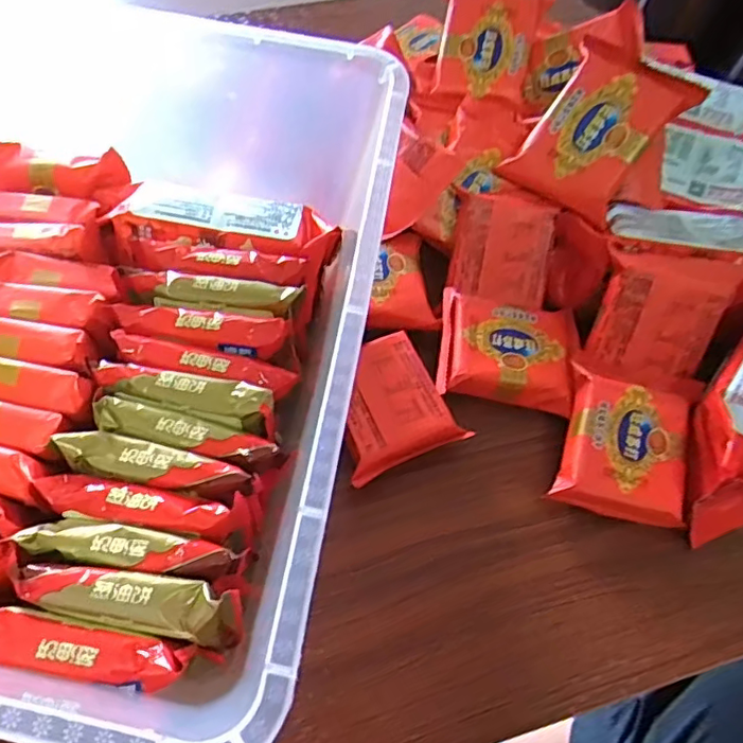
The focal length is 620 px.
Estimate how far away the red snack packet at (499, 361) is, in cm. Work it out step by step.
Edge pixels: (440, 340), (571, 365)
True span ≈ 7.8 cm
Apparent span = √((571 − 440)² + (365 − 340)²) = 133 px
Distance = focal length × true span ÷ apparent span = 620 × 7.8 ÷ 133 = 36.4 cm
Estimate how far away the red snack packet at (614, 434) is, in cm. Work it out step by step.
Edge pixels: (639, 383), (615, 519)
True span ≈ 7.3 cm
Apparent span = √((639 − 615)² + (519 − 383)²) = 138 px
Distance = focal length × true span ÷ apparent span = 620 × 7.3 ÷ 138 = 32.8 cm
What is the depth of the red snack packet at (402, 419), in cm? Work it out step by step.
Edge pixels: (352, 485), (471, 431)
True span ≈ 7.1 cm
Apparent span = √((471 − 352)² + (485 − 431)²) = 131 px
Distance = focal length × true span ÷ apparent span = 620 × 7.1 ÷ 131 = 33.6 cm
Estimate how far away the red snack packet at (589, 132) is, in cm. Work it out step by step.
Edge pixels: (647, 62), (552, 202)
True span ≈ 9.5 cm
Apparent span = √((647 − 552)² + (202 − 62)²) = 169 px
Distance = focal length × true span ÷ apparent span = 620 × 9.5 ÷ 169 = 34.9 cm
